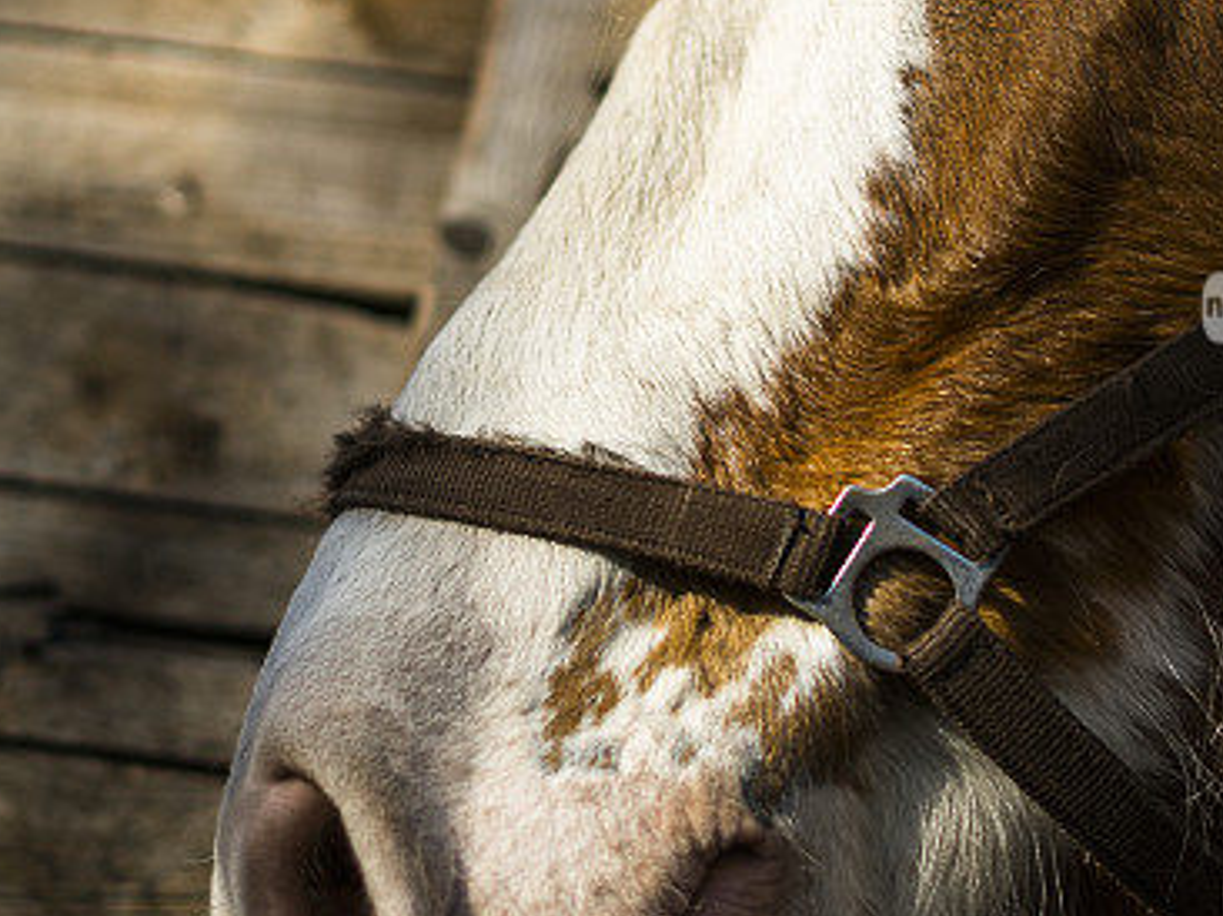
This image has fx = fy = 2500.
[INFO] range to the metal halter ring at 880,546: 81 centimetres
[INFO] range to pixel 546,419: 85 centimetres
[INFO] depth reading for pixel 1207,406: 84 centimetres
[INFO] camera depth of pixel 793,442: 84 centimetres
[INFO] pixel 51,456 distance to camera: 118 centimetres
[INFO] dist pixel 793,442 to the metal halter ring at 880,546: 5 centimetres
